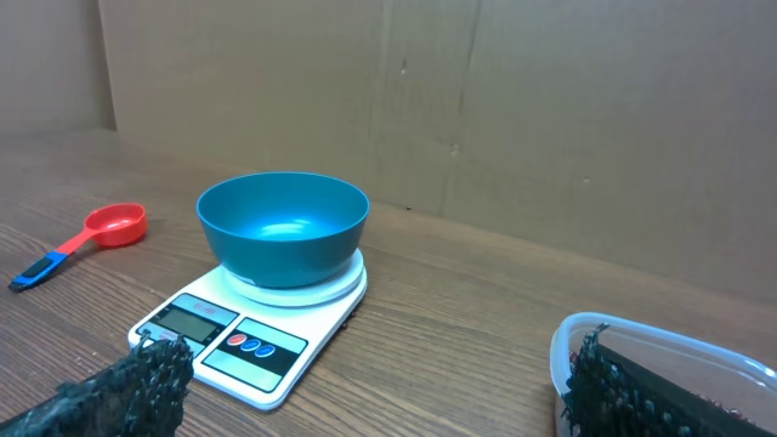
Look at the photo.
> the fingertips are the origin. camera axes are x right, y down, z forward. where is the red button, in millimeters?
(-125, 69, 235)
